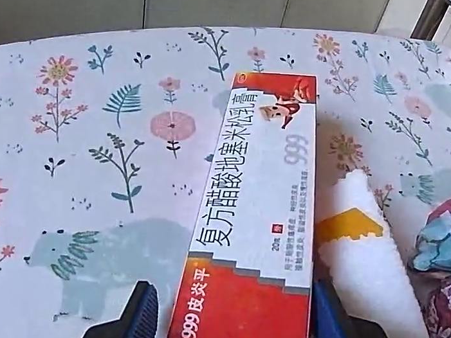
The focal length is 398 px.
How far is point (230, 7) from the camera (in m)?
0.953
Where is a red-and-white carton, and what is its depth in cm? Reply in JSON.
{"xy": [250, 233], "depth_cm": 12.8}
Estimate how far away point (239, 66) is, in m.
0.229
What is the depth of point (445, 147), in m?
0.232
